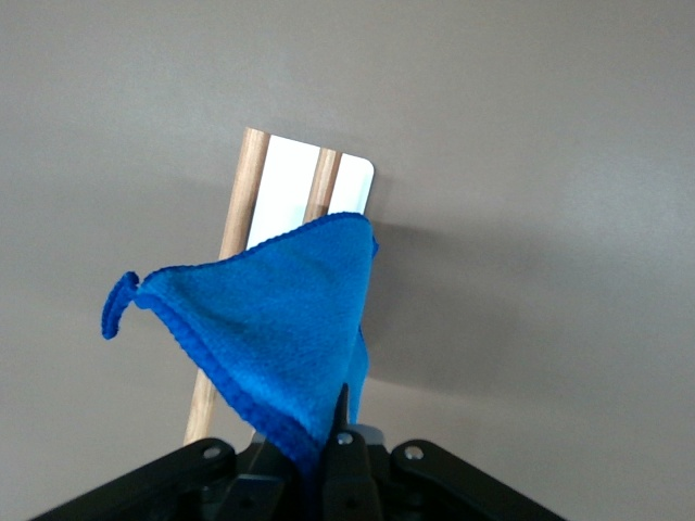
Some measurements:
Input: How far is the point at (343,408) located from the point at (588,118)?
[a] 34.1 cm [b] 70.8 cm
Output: a
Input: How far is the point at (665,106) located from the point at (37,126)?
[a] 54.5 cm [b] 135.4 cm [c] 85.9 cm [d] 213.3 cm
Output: a
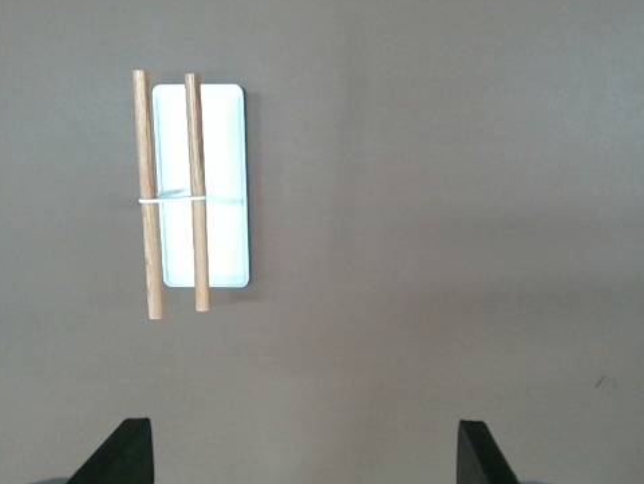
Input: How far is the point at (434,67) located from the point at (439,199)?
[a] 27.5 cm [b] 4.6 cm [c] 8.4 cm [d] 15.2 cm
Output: d
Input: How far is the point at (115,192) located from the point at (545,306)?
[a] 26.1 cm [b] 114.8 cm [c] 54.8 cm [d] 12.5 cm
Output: c
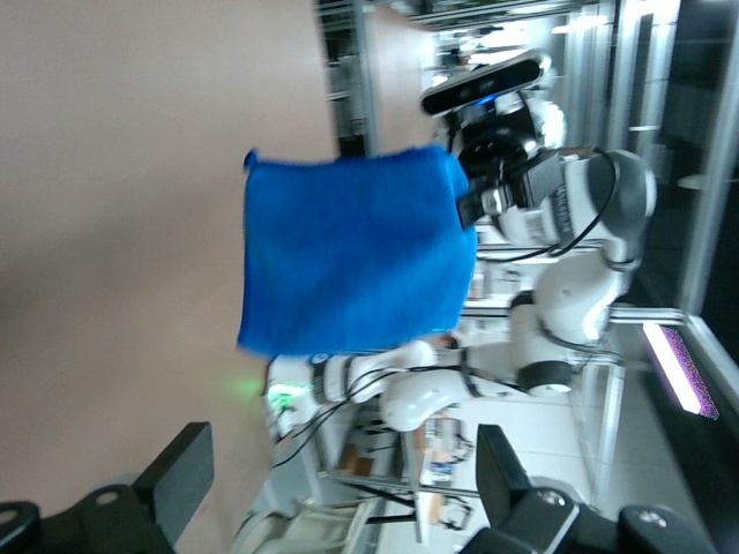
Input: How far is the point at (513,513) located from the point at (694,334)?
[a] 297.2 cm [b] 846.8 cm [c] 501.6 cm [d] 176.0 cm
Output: d
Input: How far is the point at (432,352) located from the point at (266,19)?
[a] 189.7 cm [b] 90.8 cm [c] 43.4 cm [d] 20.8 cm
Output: b
